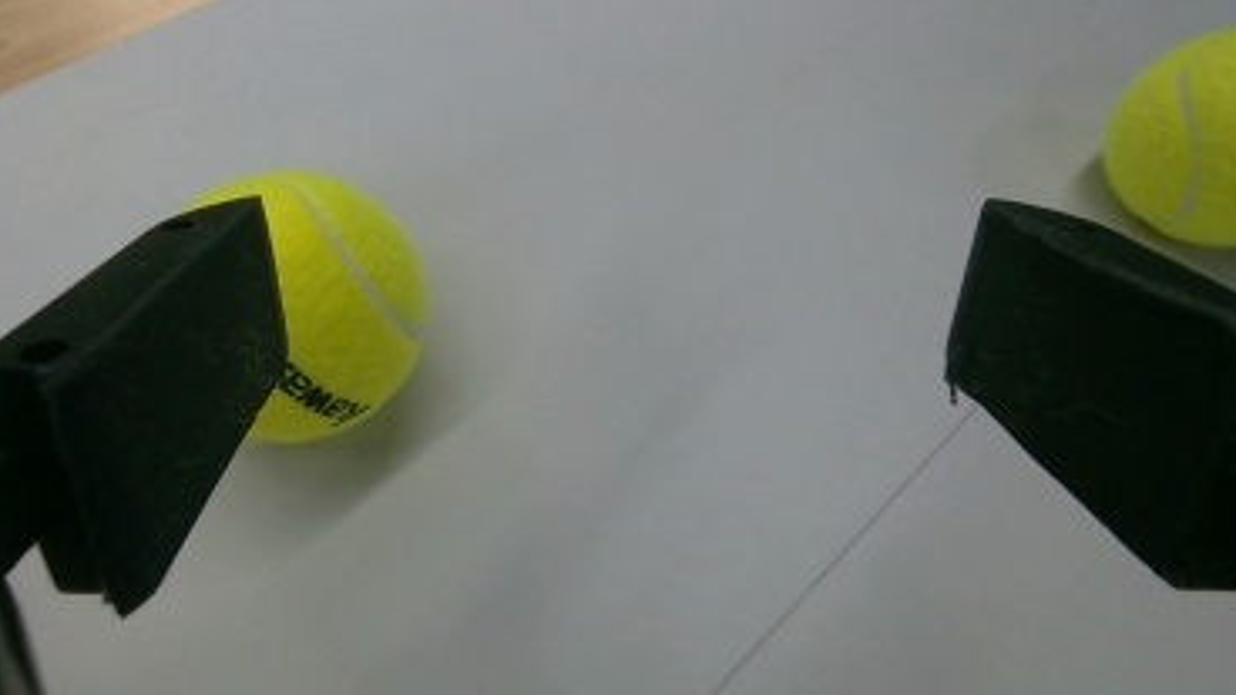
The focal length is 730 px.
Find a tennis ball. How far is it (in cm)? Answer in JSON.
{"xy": [1197, 125], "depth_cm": 20.5}
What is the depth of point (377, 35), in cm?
28.0
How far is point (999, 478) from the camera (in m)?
0.197
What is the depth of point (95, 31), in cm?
30.8
